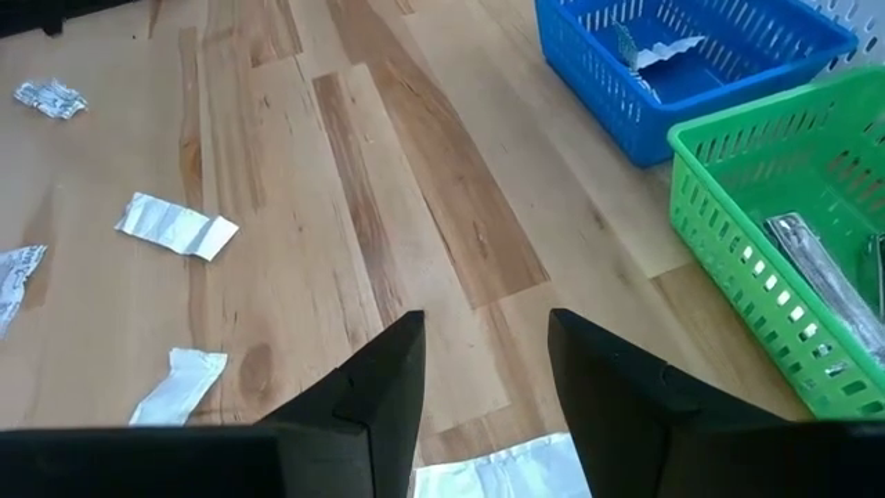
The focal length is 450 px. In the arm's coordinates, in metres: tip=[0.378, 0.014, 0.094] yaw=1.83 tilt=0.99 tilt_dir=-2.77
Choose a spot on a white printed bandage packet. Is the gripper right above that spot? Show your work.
White printed bandage packet: pixel (170, 226)
Where the gripper would land: (514, 431)
Error right in the image ~ -0.200 m
Error up in the image ~ 0.121 m
Image right, in the arm's axes = (cos(yaw), sin(yaw)) = (cos(1.83), sin(1.83)) = (-0.256, 0.967)
Image up, in the arm's axes = (-sin(yaw), cos(yaw)) = (-0.967, -0.256)
Move = error right * image right + error up * image up = -0.200 * (-0.256, 0.967) + 0.121 * (-0.967, -0.256) = (-0.066, -0.224) m
Goal = tip + move = (0.378, 0.014) + (-0.066, -0.224) = (0.312, -0.210) m
Distance to move = sqrt((-0.066)**2 + (-0.224)**2) = 0.234 m
Lined up (within 0.02 m)? 0.234 >= 0.02, so no
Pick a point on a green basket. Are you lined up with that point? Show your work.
Green basket: pixel (779, 157)
Where the gripper would land: (514, 431)
Error right in the image ~ 0.146 m
Error up in the image ~ 0.125 m
Image right, in the arm's axes = (cos(yaw), sin(yaw)) = (cos(1.83), sin(1.83)) = (-0.256, 0.967)
Image up, in the arm's axes = (-sin(yaw), cos(yaw)) = (-0.967, -0.256)
Move = error right * image right + error up * image up = 0.146 * (-0.256, 0.967) + 0.125 * (-0.967, -0.256) = (-0.158, 0.109) m
Goal = tip + move = (0.378, 0.014) + (-0.158, 0.109) = (0.220, 0.123) m
Distance to move = sqrt((-0.158)**2 + 0.109**2) = 0.192 m
Lined up (within 0.02 m)? 0.192 >= 0.02, so no
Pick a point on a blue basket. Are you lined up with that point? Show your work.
Blue basket: pixel (772, 42)
Where the gripper would land: (514, 431)
Error right in the image ~ 0.163 m
Error up in the image ~ 0.196 m
Image right, in the arm's axes = (cos(yaw), sin(yaw)) = (cos(1.83), sin(1.83)) = (-0.256, 0.967)
Image up, in the arm's axes = (-sin(yaw), cos(yaw)) = (-0.967, -0.256)
Move = error right * image right + error up * image up = 0.163 * (-0.256, 0.967) + 0.196 * (-0.967, -0.256) = (-0.231, 0.107) m
Goal = tip + move = (0.378, 0.014) + (-0.231, 0.107) = (0.147, 0.121) m
Distance to move = sqrt((-0.231)**2 + 0.107**2) = 0.255 m
Lined up (within 0.02 m)? 0.255 >= 0.02, so no
